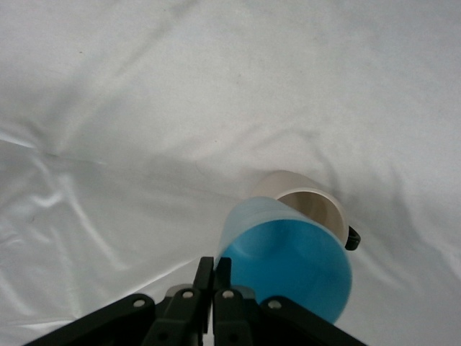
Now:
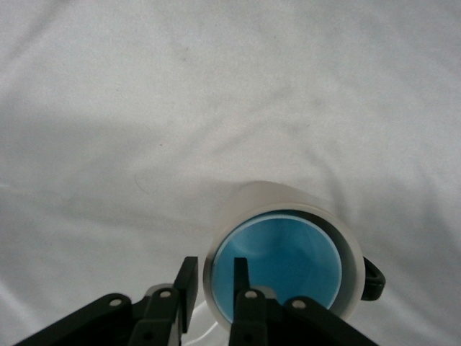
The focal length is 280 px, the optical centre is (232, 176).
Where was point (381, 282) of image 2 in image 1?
[357, 239]
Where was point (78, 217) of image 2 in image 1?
[153, 188]
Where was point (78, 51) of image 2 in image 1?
[163, 72]
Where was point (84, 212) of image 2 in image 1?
[157, 185]
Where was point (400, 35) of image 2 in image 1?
[387, 76]
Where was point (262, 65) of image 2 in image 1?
[291, 90]
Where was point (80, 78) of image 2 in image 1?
[163, 91]
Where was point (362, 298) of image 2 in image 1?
[345, 248]
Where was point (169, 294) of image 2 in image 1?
on the gripper
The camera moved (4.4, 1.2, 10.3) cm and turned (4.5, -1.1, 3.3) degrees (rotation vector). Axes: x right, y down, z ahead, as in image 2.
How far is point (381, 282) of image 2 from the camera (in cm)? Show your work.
Same point in image 1: (357, 239)
Lens distortion: small
With the camera's turn undone = (357, 239) rotated by (-4.5, 1.1, -3.3) degrees = (370, 255)
Disparity in y = 255 - 282 = -27 px
Pixels from centre = 255 - 176 = 79 px
Depth = (focal length * move down - pixels from centre * move ahead) / disparity = (280 * 1.2 - 79 * 10.3) / (-27) = (336 - 813.7) / (-27) = -477.7 / (-27) = 17.7 cm
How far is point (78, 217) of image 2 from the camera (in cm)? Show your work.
Same point in image 1: (153, 188)
Lens distortion: small
With the camera's turn undone = (153, 188) rotated by (-4.5, 1.1, -3.3) degrees = (160, 214)
Disparity in x = 160 - 78 = 82 px
Pixels from centre = 160 - 232 = -72 px
Depth = (focal length * move right - pixels from centre * move ahead) / disparity = (280 * 4.4 - (-72) * 10.3) / 82 = (1232 - (-741.6)) / 82 = 1973.6 / 82 = 24.1 cm
